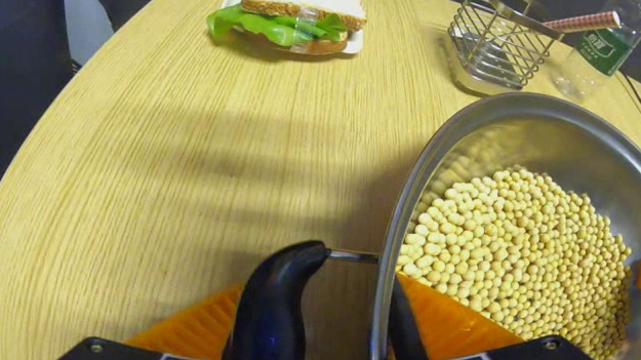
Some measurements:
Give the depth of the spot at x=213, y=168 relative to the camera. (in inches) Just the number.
7.0
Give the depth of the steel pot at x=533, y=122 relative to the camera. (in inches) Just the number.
6.3
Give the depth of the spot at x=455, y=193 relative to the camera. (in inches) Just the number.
7.1
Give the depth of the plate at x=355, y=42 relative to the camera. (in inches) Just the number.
9.5
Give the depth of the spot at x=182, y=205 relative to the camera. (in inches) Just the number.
6.4
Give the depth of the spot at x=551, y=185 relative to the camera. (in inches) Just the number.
7.7
